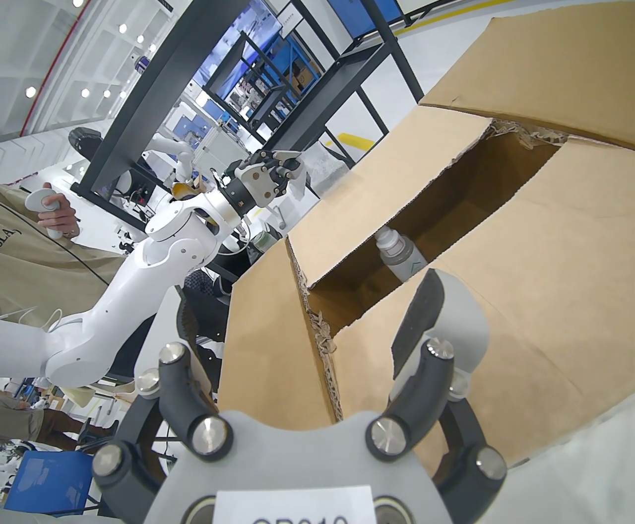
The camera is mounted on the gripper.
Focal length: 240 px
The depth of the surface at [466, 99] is 0.216 m.
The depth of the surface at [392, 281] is 0.355 m.
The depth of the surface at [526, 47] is 0.184 m.
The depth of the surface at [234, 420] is 0.061 m.
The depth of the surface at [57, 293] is 0.526 m.
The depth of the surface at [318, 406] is 0.168 m.
